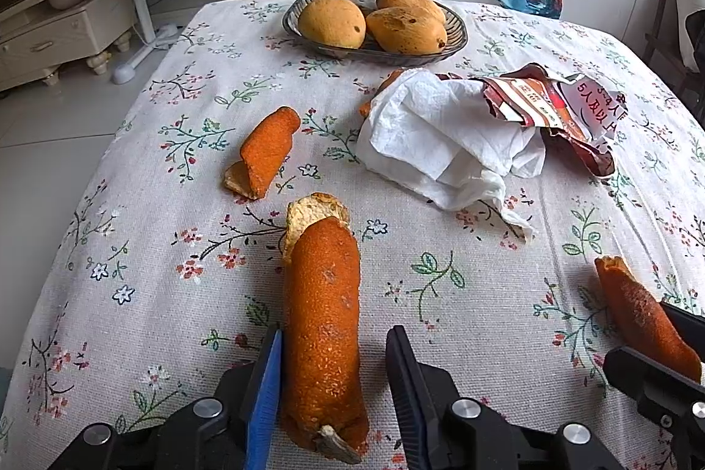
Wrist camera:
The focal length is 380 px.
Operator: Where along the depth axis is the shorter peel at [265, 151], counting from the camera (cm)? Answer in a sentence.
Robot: The shorter peel at [265, 151] is at a depth of 16.6 cm.
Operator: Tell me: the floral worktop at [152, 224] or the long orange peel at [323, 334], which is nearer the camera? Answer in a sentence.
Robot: For the floral worktop at [152, 224] versus the long orange peel at [323, 334], closer to the camera is the long orange peel.
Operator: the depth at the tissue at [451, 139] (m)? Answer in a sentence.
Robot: In camera coordinates, the tissue at [451, 139] has a depth of 0.157 m.
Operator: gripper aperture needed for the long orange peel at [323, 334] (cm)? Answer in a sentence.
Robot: The physical width of the long orange peel at [323, 334] comes out to 2.4 cm.
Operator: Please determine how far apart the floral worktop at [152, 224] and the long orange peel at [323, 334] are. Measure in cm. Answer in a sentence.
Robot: The segment joining the floral worktop at [152, 224] and the long orange peel at [323, 334] has a length of 10.0 cm.
